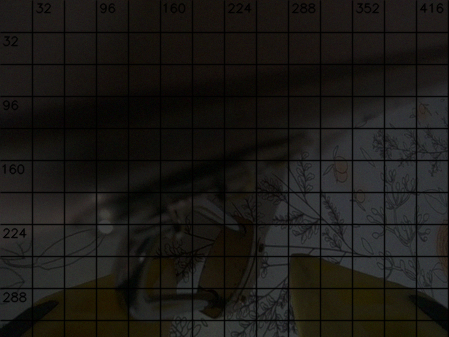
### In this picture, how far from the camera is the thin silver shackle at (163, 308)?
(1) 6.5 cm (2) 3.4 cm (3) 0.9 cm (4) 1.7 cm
(1) 6.5 cm

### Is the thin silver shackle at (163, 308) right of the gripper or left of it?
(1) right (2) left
(2) left

